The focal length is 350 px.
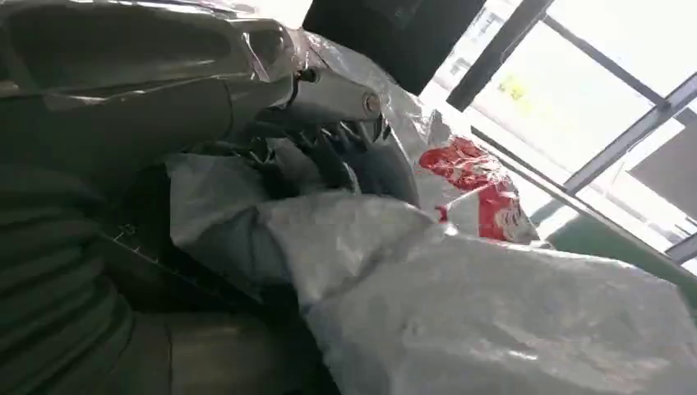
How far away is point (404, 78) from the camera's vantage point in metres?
0.375
